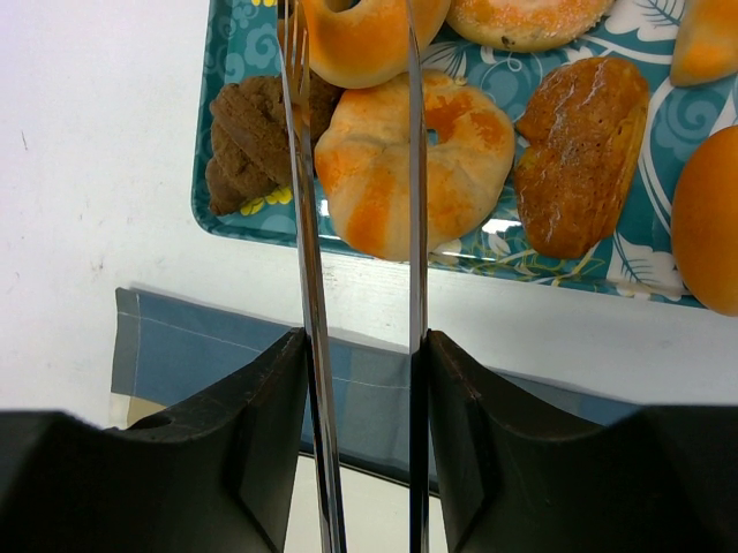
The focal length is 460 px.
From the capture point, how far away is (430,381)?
0.446 ft

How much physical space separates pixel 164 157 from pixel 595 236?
297 mm

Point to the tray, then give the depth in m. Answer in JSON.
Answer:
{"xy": [236, 69], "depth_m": 0.312}

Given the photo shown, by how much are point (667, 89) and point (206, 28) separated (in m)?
0.283

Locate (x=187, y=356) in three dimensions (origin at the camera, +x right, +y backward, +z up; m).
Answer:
(-0.131, -0.335, -0.061)

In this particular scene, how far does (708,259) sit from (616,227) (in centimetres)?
4.9

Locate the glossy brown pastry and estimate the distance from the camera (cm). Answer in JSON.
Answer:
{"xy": [575, 150], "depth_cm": 22.1}

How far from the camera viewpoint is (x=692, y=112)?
229mm

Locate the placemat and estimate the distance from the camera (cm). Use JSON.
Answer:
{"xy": [196, 346], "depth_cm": 33.2}

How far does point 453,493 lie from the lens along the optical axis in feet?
0.326

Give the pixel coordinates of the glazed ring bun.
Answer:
(461, 161)

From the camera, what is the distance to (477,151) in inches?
9.15

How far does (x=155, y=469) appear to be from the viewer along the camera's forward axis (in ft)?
0.160

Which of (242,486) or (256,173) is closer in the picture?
(242,486)

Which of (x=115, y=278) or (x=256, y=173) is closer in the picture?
(x=256, y=173)

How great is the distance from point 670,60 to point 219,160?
0.826 ft

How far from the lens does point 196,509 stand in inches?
2.37

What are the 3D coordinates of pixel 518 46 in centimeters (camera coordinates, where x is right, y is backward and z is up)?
(8.1, -23.9, 12.1)

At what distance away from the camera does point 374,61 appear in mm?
225

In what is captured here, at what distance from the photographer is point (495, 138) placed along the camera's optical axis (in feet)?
0.767
